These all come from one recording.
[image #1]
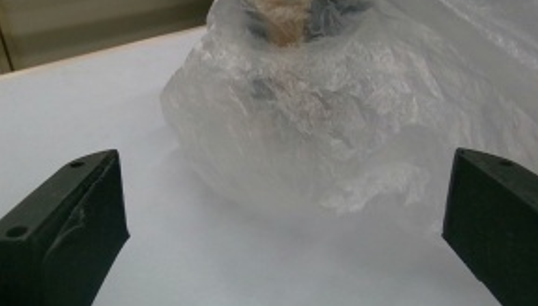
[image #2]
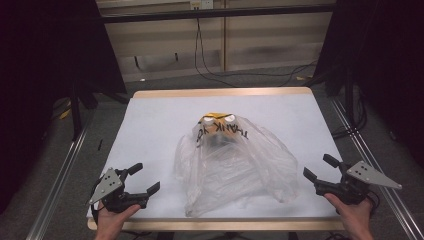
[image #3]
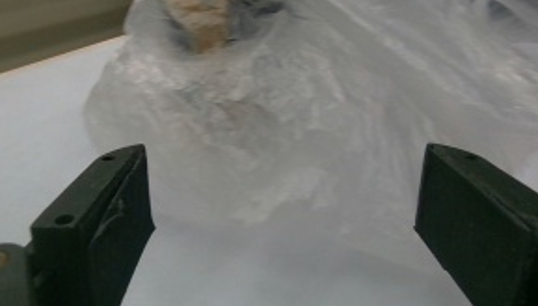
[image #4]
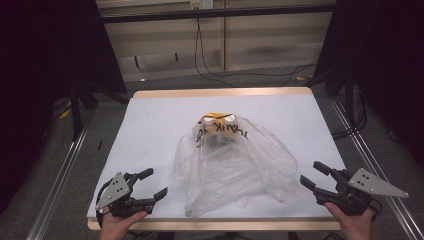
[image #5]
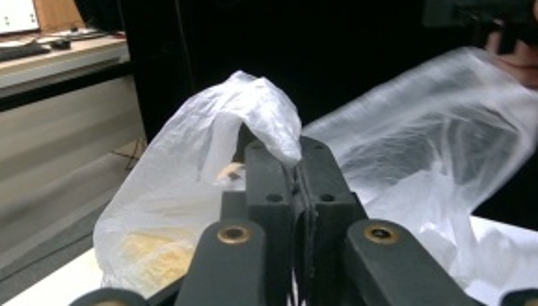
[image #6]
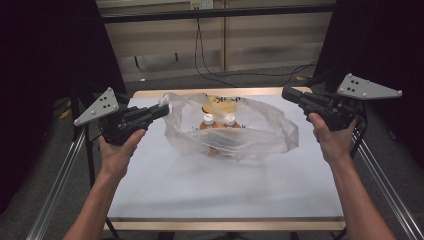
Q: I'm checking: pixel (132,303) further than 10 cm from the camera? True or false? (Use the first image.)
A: true
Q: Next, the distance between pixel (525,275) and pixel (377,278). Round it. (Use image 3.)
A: It comes to 15 cm.
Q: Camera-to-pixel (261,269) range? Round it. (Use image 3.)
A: 22 cm or so.
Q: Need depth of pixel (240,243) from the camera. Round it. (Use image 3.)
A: It's 24 cm away.
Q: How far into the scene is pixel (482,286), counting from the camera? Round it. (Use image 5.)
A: 49 cm, roughly.
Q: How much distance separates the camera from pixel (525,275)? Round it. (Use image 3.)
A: Approximately 7 cm.
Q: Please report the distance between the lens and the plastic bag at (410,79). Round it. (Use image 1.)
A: About 20 cm from the camera.
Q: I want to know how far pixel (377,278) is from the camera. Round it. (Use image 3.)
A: 22 cm.
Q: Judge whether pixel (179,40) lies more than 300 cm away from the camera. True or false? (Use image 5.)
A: false
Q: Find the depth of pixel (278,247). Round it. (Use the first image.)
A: Roughly 23 cm from the viewpoint.
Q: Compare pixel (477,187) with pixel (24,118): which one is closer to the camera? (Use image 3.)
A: Pixel (477,187) is nearer the lens.
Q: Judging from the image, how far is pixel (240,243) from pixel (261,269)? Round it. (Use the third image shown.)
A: Straight line: 2 cm.
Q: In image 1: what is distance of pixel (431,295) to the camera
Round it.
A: That's 21 cm.
